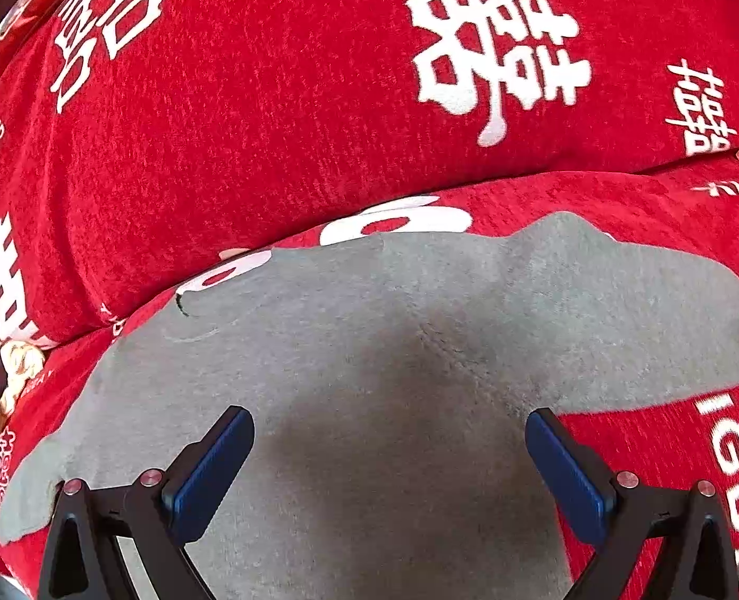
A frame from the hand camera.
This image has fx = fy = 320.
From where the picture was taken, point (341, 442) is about 6.0 in away.
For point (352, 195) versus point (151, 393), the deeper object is point (352, 195).
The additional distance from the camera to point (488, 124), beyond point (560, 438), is 6.9 in.
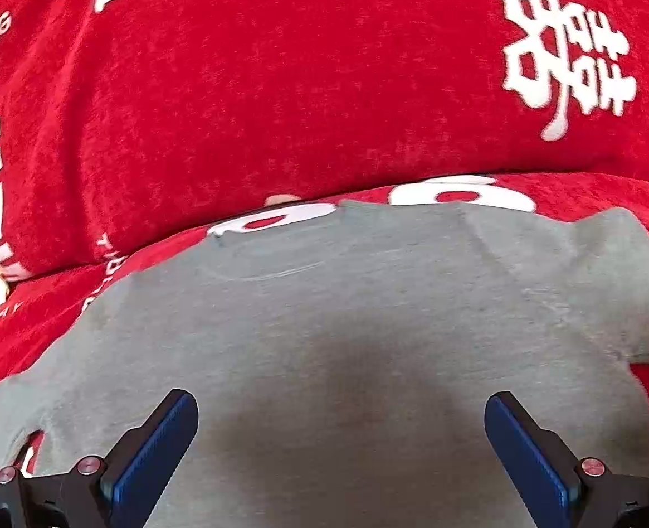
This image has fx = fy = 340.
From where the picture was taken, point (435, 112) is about 11.2 in away.
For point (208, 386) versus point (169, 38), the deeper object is point (169, 38).
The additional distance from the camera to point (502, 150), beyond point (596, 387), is 7.2 in.
